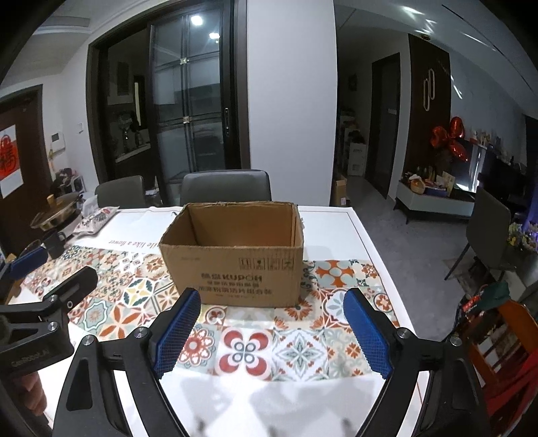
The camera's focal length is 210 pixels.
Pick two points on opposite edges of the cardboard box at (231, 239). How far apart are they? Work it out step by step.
Physical size ~ 20.3 cm
Edges: (230, 305), (232, 203)
Size in pixels = sqrt((232 - 230)**2 + (305 - 203)**2) = 102 px
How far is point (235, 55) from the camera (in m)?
1.014
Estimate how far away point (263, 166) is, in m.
1.436
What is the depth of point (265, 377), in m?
0.264
